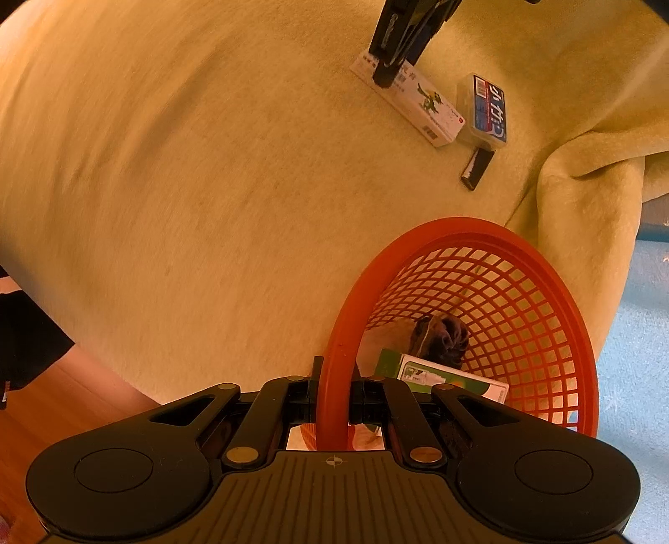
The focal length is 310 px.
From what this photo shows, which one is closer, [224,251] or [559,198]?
[224,251]

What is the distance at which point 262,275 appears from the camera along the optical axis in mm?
251

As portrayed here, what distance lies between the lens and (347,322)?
9.5cm

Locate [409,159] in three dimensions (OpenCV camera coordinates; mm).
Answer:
(79, -128, 277)

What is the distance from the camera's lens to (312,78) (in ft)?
0.739

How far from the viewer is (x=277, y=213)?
24.4cm

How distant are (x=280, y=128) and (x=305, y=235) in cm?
9.4

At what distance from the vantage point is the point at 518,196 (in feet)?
1.141

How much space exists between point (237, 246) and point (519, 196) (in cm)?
36.2

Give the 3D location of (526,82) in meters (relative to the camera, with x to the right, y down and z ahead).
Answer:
(0.290, -0.306, 0.306)

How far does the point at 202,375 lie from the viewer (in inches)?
9.87

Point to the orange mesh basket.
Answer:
[460,228]

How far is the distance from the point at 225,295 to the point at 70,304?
14.6 centimetres

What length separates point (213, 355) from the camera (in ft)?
0.821

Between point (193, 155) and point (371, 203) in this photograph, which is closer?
point (193, 155)

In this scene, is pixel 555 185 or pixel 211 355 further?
pixel 555 185

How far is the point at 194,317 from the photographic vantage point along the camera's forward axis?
0.779ft

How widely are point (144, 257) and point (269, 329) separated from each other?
12.3 cm
